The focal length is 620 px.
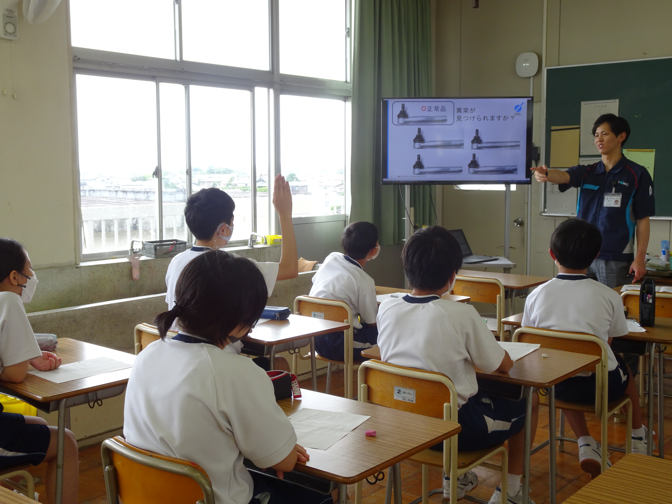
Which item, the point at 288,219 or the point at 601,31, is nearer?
the point at 288,219

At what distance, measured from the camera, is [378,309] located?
2598mm

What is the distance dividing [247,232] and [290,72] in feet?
4.62

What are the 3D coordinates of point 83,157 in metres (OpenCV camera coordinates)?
(-1.62, -0.61, 4.02)

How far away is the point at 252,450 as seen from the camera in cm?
133

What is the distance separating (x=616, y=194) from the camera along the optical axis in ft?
12.2

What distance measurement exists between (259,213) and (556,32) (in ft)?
10.2

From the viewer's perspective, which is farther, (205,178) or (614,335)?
(205,178)

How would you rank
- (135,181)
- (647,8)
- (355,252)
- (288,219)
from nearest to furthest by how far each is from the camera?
(288,219) → (355,252) → (135,181) → (647,8)

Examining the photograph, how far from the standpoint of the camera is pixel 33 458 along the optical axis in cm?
213

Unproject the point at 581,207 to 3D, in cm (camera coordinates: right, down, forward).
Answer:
(154, -28, 391)

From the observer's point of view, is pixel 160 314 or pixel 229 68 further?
pixel 229 68

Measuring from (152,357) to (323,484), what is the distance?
1.60 ft

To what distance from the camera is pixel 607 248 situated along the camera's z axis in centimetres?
375

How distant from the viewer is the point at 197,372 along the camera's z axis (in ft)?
4.27

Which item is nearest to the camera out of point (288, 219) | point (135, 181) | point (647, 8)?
point (288, 219)

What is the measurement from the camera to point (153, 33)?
428cm

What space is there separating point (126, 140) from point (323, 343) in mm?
2025

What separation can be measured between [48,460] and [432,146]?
3704 millimetres

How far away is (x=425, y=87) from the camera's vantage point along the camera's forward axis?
20.1ft

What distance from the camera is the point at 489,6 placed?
605 centimetres

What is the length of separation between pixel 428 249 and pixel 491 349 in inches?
15.3

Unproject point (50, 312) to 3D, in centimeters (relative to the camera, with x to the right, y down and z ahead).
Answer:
(-151, 32, 329)
